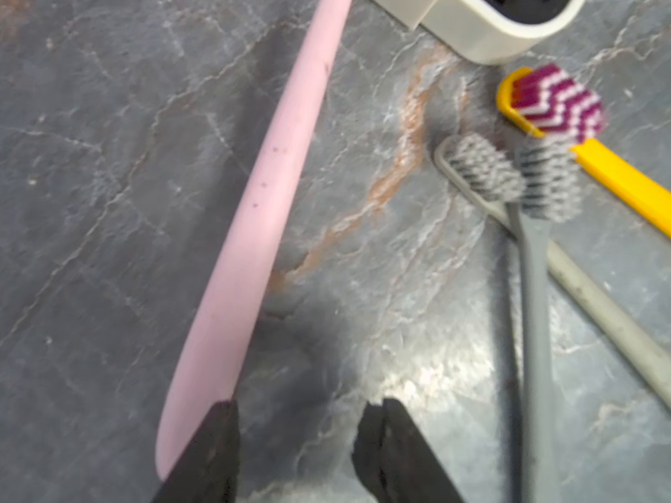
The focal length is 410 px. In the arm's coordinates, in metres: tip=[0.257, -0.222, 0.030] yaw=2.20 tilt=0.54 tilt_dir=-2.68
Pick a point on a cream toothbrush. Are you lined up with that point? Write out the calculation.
Cream toothbrush: pixel (469, 160)
Where the gripper would land: (293, 396)
Gap right in the image ~ 0.042 m
Gap up in the image ~ 0.058 m
Image right, in the arm's axes = (cos(yaw), sin(yaw)) = (cos(2.20), sin(2.20)) = (-0.589, 0.808)
Image up, in the arm's axes = (-sin(yaw), cos(yaw)) = (-0.808, -0.589)
Move = gap right * image right + gap up * image up = 0.042 * (-0.589, 0.808) + 0.058 * (-0.808, -0.589) = (-0.072, 0.000) m
Target = tip + move = (0.257, -0.222) + (-0.072, 0.000) = (0.185, -0.222) m
Length of the move = sqrt((-0.072)**2 + 0.000**2) = 0.072 m
Lined up (within 0.02 m)? 0.072 >= 0.02, so no
